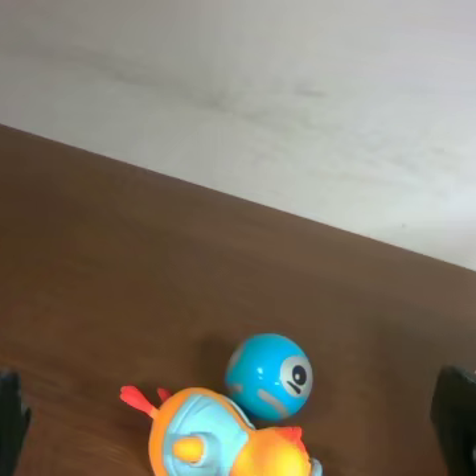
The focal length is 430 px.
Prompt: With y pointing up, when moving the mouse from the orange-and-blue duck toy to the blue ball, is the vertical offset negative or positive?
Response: positive

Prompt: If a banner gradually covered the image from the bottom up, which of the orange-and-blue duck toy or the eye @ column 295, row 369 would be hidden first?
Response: the orange-and-blue duck toy

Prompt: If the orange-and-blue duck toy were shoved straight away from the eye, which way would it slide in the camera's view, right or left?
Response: left

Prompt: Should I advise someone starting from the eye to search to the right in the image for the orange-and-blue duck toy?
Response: no

